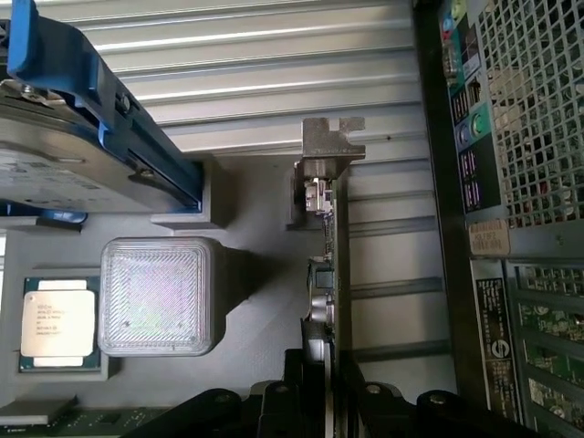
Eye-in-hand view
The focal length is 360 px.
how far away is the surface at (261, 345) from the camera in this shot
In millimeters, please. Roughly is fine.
About 219 mm.
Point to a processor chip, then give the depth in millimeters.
(57, 324), 207 mm
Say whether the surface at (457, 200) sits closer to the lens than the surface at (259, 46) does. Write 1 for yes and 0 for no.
1
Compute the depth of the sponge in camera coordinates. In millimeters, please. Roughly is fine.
I can't find the sponge in this picture.
